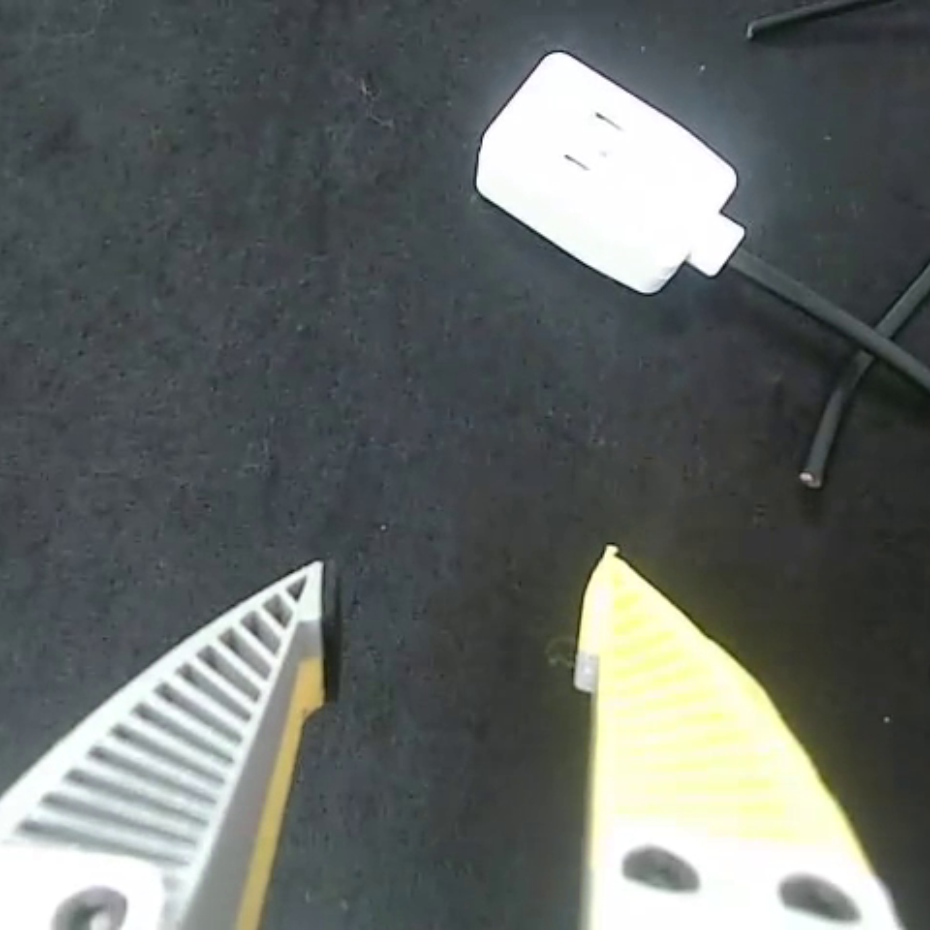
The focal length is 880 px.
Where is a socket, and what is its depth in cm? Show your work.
Location: (609, 173)
Edges: (504, 109), (728, 258)
Span in the image = sqrt((728 - 504)^2 + (258 - 109)^2) = 269 px
True span ≈ 5.6 cm
Distance from the camera = focal length * true span / span in the image = 880 * 5.6 / 269 = 18.3 cm
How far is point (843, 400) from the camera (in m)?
0.190
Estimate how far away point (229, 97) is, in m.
0.210
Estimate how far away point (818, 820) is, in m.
0.080
